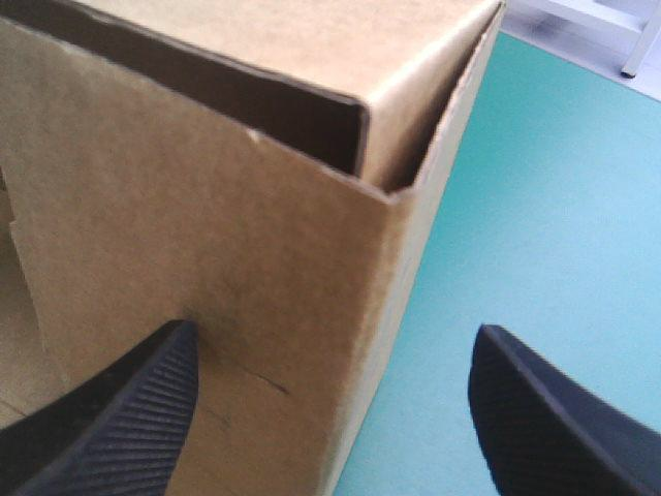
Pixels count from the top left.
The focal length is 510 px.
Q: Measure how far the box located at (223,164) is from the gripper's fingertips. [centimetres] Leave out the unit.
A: 5.6
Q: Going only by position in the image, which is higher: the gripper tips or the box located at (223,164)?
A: the box located at (223,164)
